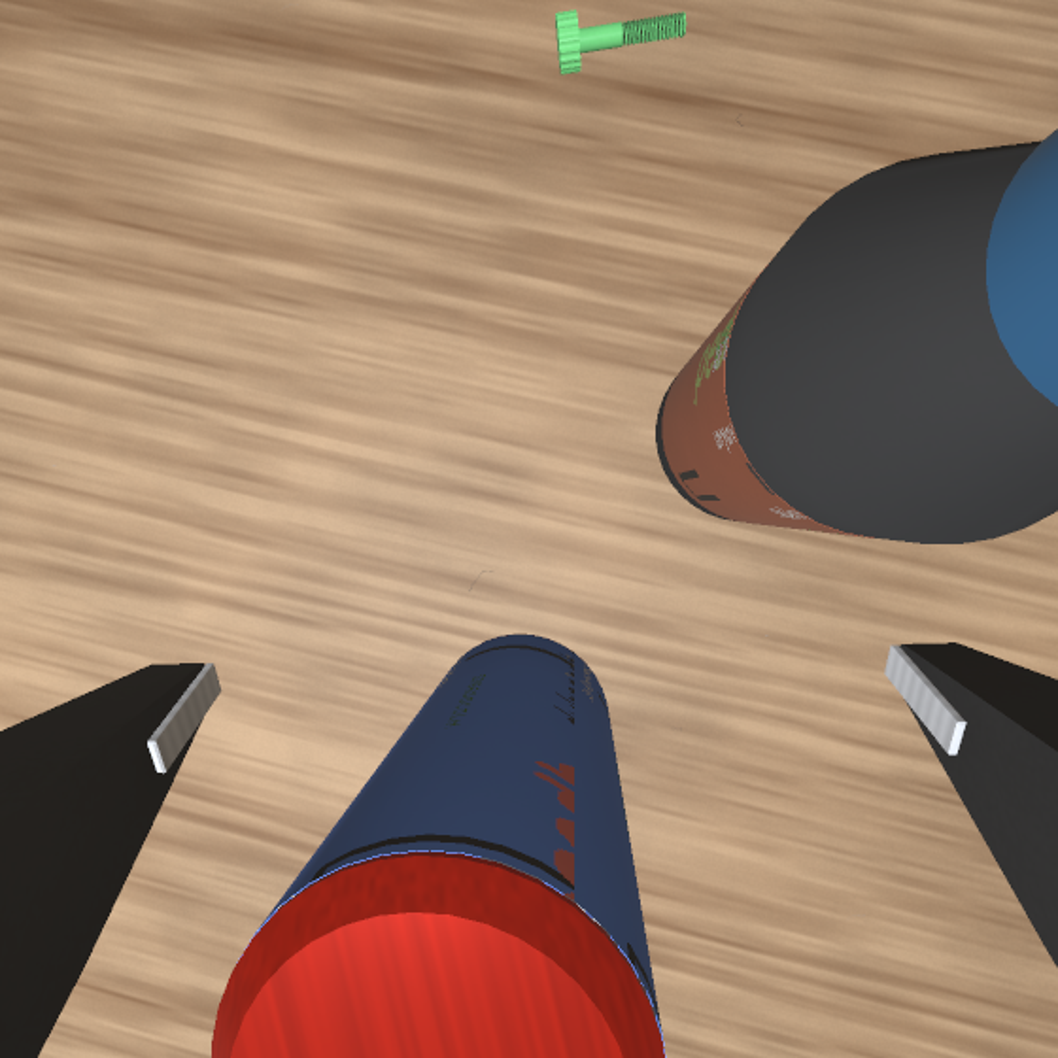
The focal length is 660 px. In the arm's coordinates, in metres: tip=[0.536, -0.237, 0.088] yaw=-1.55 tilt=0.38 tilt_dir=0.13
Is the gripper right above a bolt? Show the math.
Bolt: pixel (609, 34)
Spot straight below the gripper: (562, 576)
Gap right in the picture ≈ 0.018 m
Gap up in the picture ≈ 0.153 m
Picture right, in the arm's axes = (cos(yaw), sin(yaw)) = (cos(-1.55), sin(-1.55)) = (0.021, -1.000)
Picture up, in the arm's axes = (-sin(yaw), cos(yaw)) = (1.000, 0.021)
Move = gap right × picture right + gap up × picture up = 0.018 × (0.021, -1.000) + 0.153 × (1.000, 0.021) = (0.153, -0.015) m
Goal = tip + move = (0.536, -0.237) + (0.153, -0.015) = (0.689, -0.252) m
Length of the move = √(0.153² + (-0.015)²) = 0.154 m
Lined up (within 0.02 m)? 0.154 ≥ 0.02, so no
